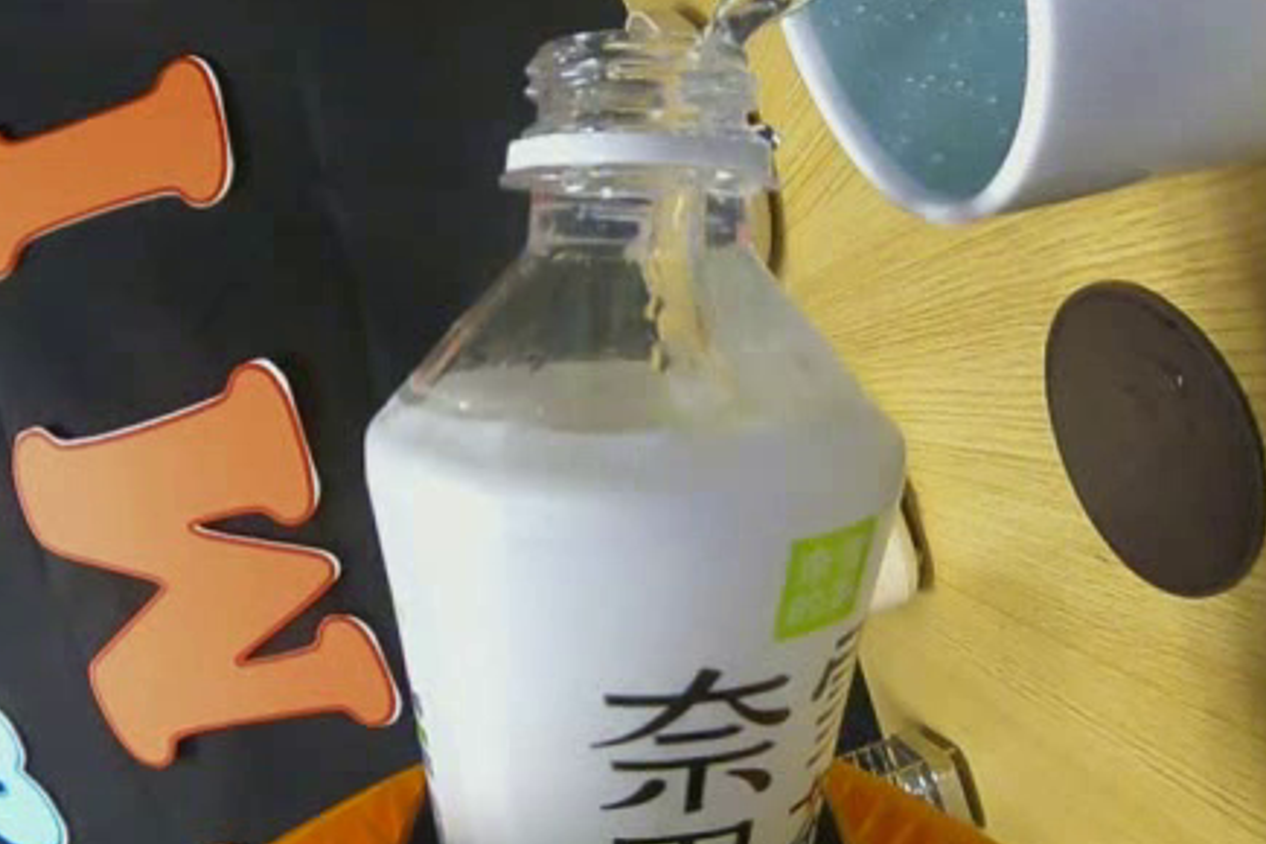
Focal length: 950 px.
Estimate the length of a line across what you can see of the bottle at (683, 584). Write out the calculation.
True size ≈ 5.2 cm
Opposite edges: (399, 629), (894, 552)
Size in the image = √((894 − 399)² + (629 − 552)²) = 501 px
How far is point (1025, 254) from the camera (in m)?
0.273
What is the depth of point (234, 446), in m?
0.740
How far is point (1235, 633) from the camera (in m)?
0.203
